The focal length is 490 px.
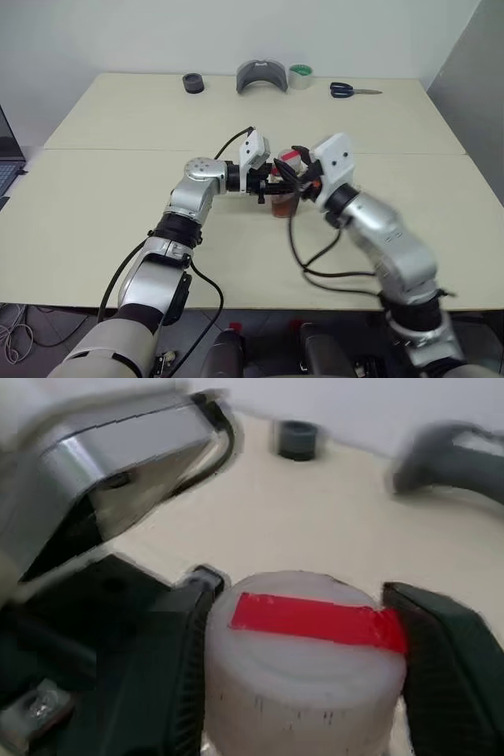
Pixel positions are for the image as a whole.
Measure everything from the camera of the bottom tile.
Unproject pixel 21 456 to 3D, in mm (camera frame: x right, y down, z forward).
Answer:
(-38, -18, 79)

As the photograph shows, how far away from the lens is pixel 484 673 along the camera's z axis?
67 millimetres

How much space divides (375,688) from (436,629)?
0.047 feet

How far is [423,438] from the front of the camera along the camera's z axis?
0.517 metres

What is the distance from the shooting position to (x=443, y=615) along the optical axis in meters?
0.078

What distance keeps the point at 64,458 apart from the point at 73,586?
0.063 metres

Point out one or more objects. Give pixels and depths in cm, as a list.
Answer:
- white cap (303, 682): 8.1 cm

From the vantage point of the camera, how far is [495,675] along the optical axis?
0.067 meters

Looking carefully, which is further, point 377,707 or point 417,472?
point 417,472

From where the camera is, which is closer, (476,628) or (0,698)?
(476,628)

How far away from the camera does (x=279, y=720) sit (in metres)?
0.081

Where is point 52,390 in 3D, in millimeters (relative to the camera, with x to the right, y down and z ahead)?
(-32, -29, 77)

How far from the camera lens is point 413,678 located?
0.085m

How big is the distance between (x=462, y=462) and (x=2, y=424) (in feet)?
1.716

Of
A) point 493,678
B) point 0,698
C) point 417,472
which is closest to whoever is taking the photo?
point 493,678

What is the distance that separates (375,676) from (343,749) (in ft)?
0.046

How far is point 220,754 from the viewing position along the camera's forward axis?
96 mm

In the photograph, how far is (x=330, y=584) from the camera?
98 mm
